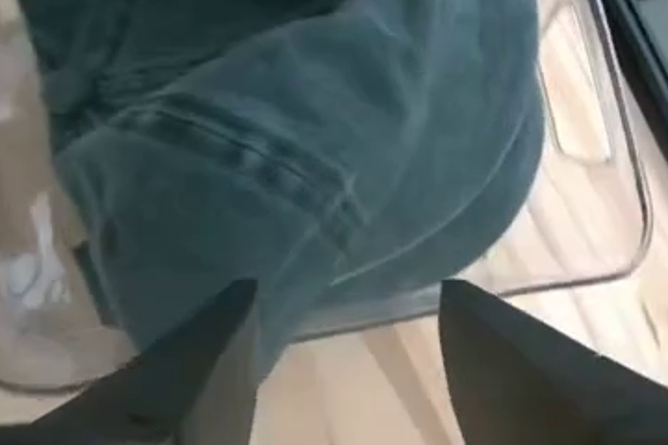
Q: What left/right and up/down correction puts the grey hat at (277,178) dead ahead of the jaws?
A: 1.7 cm to the left, 0.7 cm up
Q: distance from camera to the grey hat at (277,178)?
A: 15.4 cm
